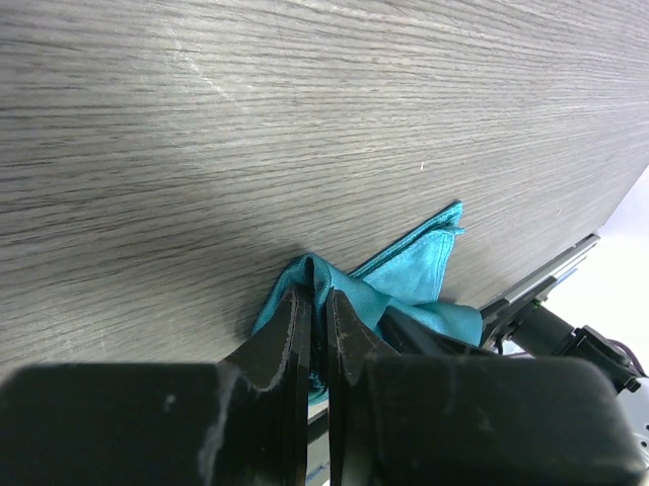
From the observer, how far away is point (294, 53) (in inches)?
3.74

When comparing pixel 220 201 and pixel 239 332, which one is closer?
pixel 220 201

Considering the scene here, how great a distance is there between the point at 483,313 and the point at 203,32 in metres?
0.399

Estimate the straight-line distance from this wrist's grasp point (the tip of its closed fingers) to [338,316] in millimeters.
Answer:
42

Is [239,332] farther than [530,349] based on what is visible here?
No

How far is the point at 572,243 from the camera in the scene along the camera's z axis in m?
0.556

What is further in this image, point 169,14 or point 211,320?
point 211,320

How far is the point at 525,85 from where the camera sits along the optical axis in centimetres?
18.3

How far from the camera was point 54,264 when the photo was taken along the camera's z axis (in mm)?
86

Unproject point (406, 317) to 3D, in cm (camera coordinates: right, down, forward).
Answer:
(4.0, 3.6, 19.7)

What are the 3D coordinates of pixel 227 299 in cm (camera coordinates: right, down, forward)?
(-3.2, 1.8, 13.1)

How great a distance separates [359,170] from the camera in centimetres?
13.8

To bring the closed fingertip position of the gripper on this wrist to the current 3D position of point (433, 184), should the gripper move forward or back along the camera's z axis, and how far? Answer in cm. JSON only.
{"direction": "forward", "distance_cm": 3.1}

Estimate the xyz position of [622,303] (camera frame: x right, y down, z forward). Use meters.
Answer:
(0.537, 0.105, 0.712)

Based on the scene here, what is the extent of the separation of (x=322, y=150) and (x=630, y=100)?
0.327 metres

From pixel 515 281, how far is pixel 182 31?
1.444 feet

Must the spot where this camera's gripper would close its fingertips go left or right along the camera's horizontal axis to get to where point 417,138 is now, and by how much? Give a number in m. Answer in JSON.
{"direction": "right", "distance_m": 0.038}

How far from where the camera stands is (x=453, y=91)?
148 millimetres

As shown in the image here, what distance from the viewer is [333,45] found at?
0.331 ft

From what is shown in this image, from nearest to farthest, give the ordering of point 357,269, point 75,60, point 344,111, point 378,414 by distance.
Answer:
point 378,414
point 75,60
point 344,111
point 357,269

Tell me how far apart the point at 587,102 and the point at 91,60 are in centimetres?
28.5

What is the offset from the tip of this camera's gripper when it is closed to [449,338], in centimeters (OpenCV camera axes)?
(6.7, 3.0, 5.6)

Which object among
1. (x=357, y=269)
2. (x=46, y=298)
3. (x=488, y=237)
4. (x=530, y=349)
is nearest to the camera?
(x=46, y=298)

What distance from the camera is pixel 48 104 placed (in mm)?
69

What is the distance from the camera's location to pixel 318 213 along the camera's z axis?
137mm

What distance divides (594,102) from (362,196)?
0.713 feet

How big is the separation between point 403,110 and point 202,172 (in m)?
0.073
